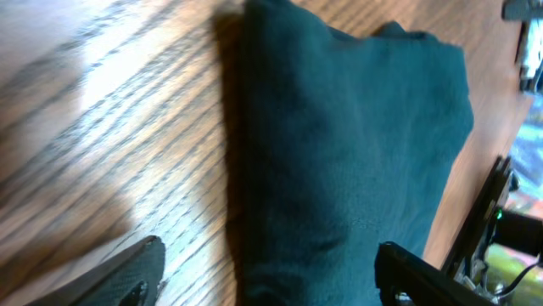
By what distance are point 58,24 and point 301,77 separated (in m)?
0.076

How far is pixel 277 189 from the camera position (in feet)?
0.381

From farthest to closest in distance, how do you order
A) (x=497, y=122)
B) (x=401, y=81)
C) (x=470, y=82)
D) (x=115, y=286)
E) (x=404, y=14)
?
(x=497, y=122)
(x=470, y=82)
(x=404, y=14)
(x=401, y=81)
(x=115, y=286)

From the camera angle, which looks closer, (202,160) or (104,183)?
(104,183)

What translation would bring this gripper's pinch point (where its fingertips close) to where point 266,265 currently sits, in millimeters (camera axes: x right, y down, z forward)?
(-2, 18, 31)

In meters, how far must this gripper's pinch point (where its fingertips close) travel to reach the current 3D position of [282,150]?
0.038

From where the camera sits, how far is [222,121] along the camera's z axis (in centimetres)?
11.8

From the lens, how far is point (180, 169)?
11.0cm

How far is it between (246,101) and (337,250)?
76 millimetres

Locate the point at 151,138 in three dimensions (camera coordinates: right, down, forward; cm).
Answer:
(-4.4, -0.6, 10.0)

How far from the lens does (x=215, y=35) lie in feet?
0.356

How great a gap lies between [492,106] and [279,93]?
0.465 meters

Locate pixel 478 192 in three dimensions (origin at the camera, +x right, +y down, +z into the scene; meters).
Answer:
(0.355, 0.067, 0.471)

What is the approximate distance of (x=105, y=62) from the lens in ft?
0.283

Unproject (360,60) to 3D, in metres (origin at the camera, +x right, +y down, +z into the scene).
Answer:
(0.043, -0.045, 0.134)

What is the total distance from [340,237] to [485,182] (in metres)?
0.515

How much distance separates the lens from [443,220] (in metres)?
0.367

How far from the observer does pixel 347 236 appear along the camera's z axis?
0.123 meters

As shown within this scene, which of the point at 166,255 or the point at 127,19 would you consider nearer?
the point at 127,19

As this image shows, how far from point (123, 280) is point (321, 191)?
7.6cm

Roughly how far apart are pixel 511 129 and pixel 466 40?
38.9cm

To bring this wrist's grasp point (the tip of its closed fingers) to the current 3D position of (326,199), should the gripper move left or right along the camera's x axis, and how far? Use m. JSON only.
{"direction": "right", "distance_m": 0.024}

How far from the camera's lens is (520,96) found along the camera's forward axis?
54.5 centimetres

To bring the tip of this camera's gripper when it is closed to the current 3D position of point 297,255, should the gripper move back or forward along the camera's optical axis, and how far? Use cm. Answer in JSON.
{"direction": "forward", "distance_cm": 2.7}

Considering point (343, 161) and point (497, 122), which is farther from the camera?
point (497, 122)

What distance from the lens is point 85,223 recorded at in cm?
9.1

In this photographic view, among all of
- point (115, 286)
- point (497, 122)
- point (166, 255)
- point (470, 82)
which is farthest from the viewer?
point (497, 122)
